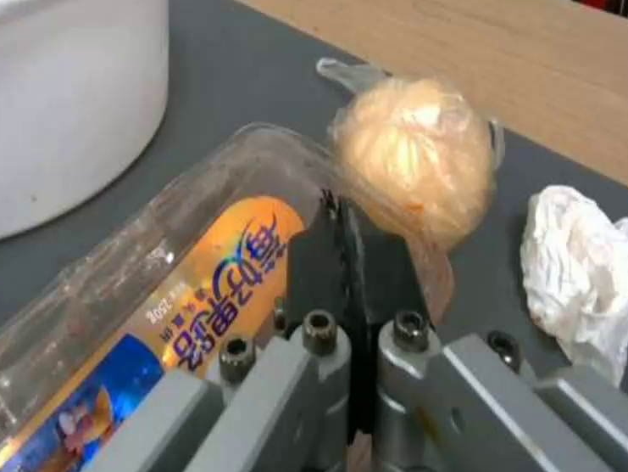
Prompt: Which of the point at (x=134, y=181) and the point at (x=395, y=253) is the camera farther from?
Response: point at (x=134, y=181)

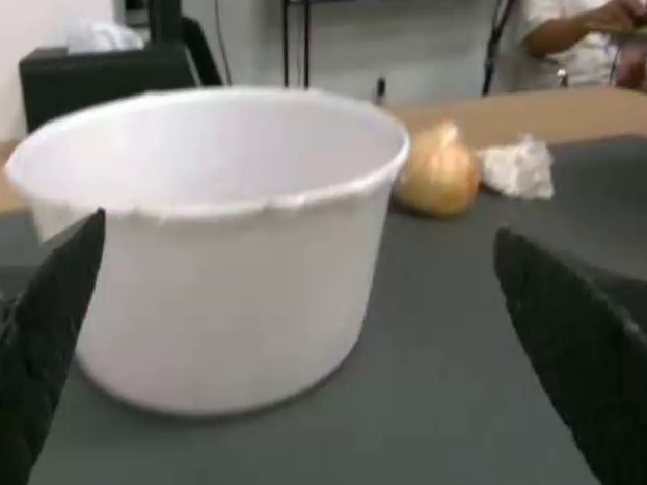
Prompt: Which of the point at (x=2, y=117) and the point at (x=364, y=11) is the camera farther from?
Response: point at (x=364, y=11)

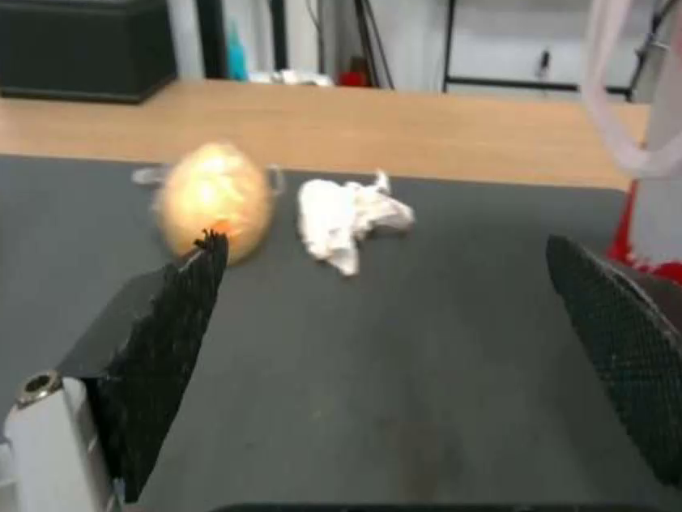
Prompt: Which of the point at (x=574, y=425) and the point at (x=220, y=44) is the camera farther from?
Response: point at (x=220, y=44)

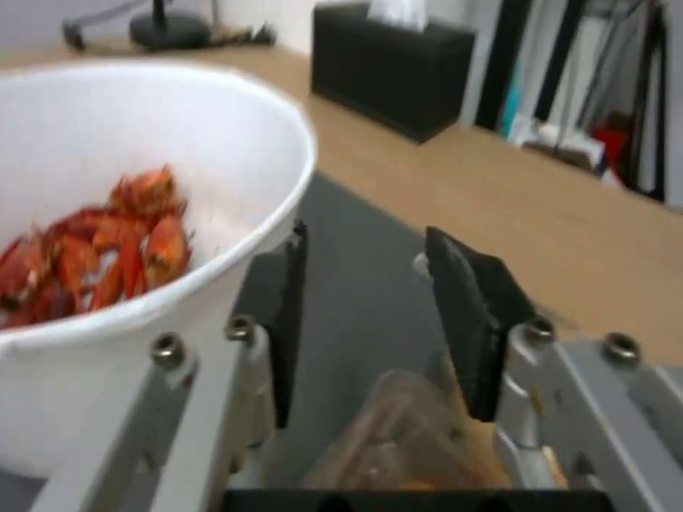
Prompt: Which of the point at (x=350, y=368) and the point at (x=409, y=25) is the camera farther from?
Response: point at (x=409, y=25)

